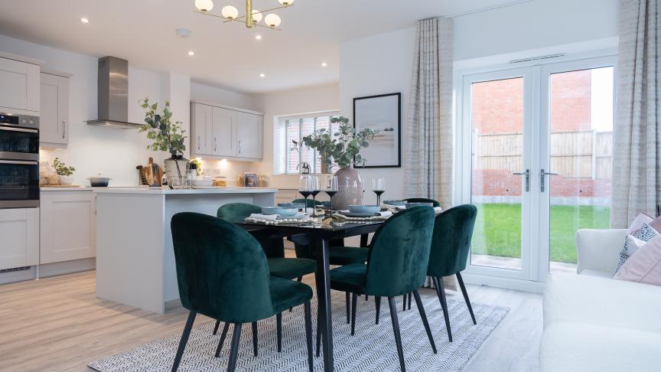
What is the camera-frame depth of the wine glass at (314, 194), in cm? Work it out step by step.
Edges: (310, 175), (315, 211)
Actual span across the view ≈ 20.2 cm
Apparent span = √((315 - 310)² + (211 - 175)²) = 36 px
Focal length ≈ 430 px
Distance from the camera = focal length · actual span / apparent span = 430 · 20.2 / 36 = 241.3 cm
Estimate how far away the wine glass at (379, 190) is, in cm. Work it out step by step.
Edges: (378, 177), (378, 205)
Actual span across the view ≈ 18.7 cm
Apparent span = 205 - 177 = 28 px
Distance from the camera = focal length · actual span / apparent span = 430 · 18.7 / 28 = 287.2 cm
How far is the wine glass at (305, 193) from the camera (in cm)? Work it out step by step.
Edges: (307, 174), (305, 212)
Actual span across the view ≈ 21.3 cm
Apparent span = √((307 - 305)² + (212 - 174)²) = 38 px
Distance from the camera = focal length · actual span / apparent span = 430 · 21.3 / 38 = 241.0 cm
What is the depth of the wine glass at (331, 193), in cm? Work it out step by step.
Edges: (334, 175), (331, 216)
Actual span across the view ≈ 23.5 cm
Apparent span = √((334 - 331)² + (216 - 175)²) = 41 px
Distance from the camera = focal length · actual span / apparent span = 430 · 23.5 / 41 = 246.5 cm
